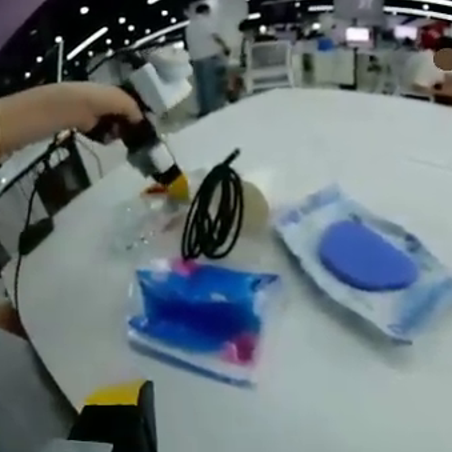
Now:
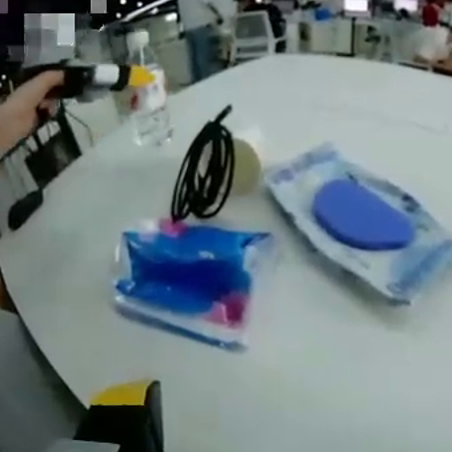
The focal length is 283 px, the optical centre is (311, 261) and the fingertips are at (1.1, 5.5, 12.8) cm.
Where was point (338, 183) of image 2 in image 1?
[342, 224]
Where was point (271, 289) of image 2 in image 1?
[281, 330]
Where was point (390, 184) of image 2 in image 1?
[393, 224]
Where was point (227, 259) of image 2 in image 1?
[238, 302]
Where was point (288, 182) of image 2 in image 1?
[295, 224]
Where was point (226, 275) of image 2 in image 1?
[236, 316]
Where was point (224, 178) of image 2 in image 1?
[234, 219]
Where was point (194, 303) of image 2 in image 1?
[205, 342]
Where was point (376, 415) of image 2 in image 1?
[381, 447]
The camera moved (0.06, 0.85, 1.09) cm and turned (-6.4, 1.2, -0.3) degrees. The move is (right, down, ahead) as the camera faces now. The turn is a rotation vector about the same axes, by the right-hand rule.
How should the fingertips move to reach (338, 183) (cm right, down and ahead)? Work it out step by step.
In image 1: (342, 224)
Lens distortion: small
Corrected for the turn = (342, 224) rotated by (6.4, -1.2, 0.3) degrees = (337, 191)
Disparity in y = 191 − 183 = 8 px, too small to triangulate
Estimated depth ≈ 29.4 cm
Right of the camera ≈ 2.9 cm
Down from the camera ≈ -8.4 cm
Offset = (right, down, depth) − fingertips = (2.9, -8.4, 29.4) − (1.1, 5.5, 12.8) = (1.8, -13.9, 16.6) cm
Is that point where the fingertips would close? no
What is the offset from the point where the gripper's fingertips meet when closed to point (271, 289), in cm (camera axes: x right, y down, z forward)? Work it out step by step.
In image 1: (281, 330)
Lens distortion: small
Corrected for the turn = (281, 330) rotated by (6.4, -1.2, 0.3) degrees = (275, 297)
Disparity in y = 297 − 289 = 8 px, too small to triangulate
Estimated depth ≈ 22.3 cm
Right of the camera = (x − centre x) × depth ÷ focal length = (271 − 311) × 22.3 ÷ 283 = -3.2 cm
Down from the camera = (y − centre y) × depth ÷ focal length = (289 − 261) × 22.3 ÷ 283 = 2.2 cm
Offset = (right, down, depth) − fingertips = (-3.2, 2.2, 22.3) − (1.1, 5.5, 12.8) = (-4.3, -3.3, 9.5) cm
Is that point where the fingertips would close? no
